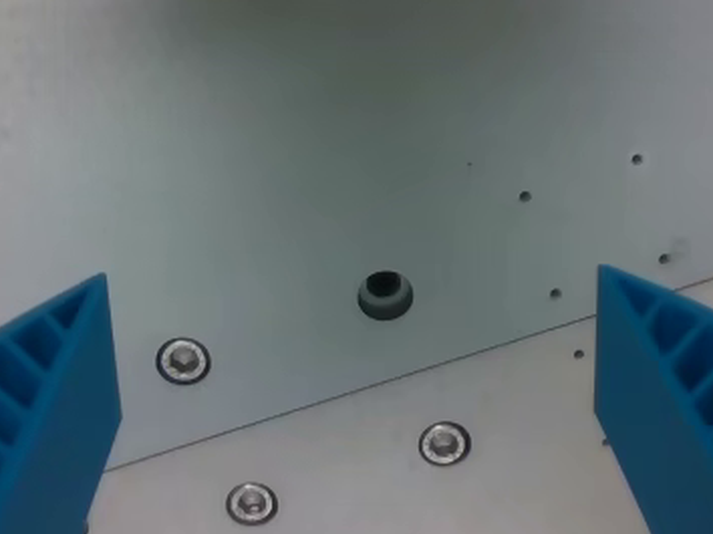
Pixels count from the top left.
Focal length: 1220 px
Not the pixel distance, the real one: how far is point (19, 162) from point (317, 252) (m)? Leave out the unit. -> 0.097
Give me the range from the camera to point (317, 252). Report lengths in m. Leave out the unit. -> 0.395
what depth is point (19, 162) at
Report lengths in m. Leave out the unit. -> 0.376
